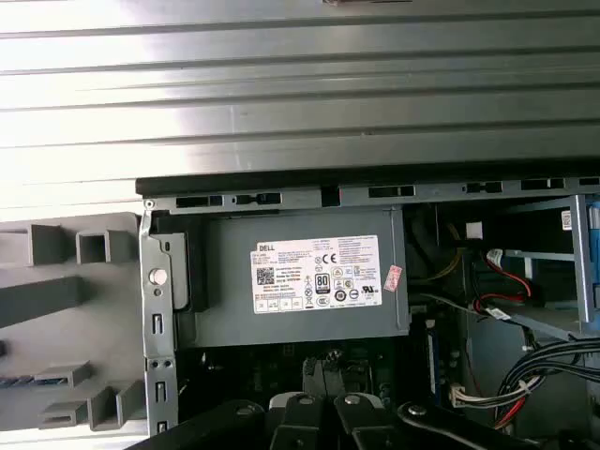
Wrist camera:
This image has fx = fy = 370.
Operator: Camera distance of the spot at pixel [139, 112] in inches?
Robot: 15.0 in
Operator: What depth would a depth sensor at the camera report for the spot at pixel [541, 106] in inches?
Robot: 15.3 in
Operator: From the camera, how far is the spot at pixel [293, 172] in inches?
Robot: 8.4 in
